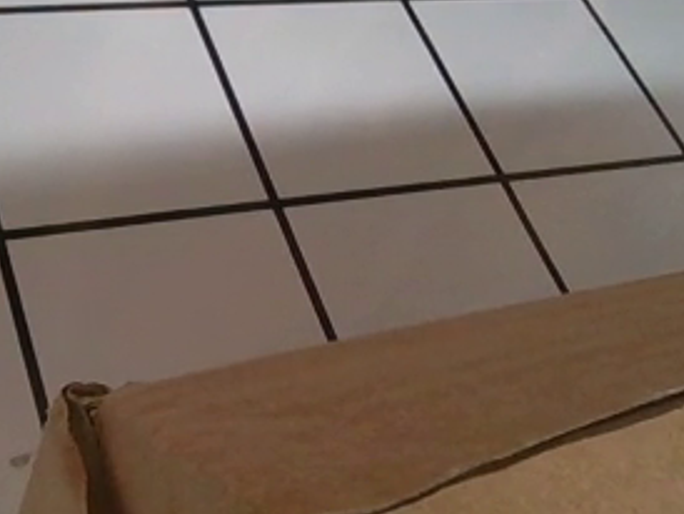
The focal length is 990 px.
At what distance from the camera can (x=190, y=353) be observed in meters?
0.31

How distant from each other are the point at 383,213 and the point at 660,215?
125 millimetres

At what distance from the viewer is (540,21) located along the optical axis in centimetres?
47.2

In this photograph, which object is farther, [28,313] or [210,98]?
[210,98]

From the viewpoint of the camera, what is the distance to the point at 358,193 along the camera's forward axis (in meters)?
0.37

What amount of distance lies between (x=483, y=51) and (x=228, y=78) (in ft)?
0.40

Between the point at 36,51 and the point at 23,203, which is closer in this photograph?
the point at 23,203

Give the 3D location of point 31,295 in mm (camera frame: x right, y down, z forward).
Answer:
(-96, 12, 297)

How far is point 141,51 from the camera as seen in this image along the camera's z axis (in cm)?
37.2

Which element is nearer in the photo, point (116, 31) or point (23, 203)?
point (23, 203)

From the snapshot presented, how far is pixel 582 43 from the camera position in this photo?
1.554ft

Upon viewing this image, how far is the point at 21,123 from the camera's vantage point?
13.09 inches

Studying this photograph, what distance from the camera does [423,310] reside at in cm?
35.2

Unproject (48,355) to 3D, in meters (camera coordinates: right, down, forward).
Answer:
(-0.088, 0.030, 0.288)

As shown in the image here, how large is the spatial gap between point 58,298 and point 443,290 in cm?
13.7

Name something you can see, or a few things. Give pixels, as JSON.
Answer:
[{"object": "box", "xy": [515, 450]}]

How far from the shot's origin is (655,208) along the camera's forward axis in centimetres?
42.7

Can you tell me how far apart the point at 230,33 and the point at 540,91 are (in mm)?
138
